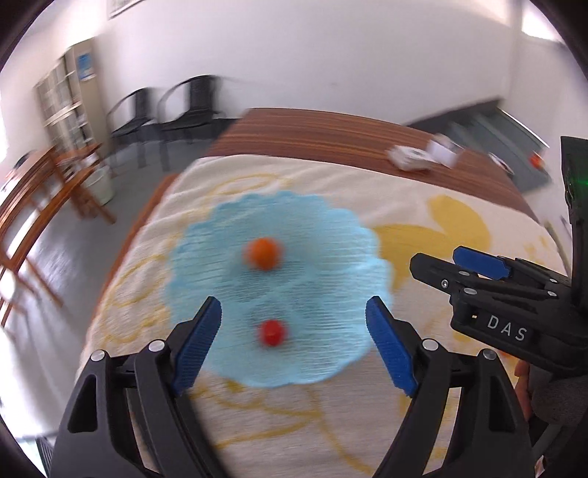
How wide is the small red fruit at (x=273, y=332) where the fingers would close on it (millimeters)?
26 mm
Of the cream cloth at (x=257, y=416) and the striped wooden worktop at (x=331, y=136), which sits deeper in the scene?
The striped wooden worktop
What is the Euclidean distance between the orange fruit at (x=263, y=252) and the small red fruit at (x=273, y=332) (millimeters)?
85 mm
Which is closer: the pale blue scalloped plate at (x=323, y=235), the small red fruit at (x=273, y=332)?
The small red fruit
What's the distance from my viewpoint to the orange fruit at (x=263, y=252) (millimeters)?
238 mm
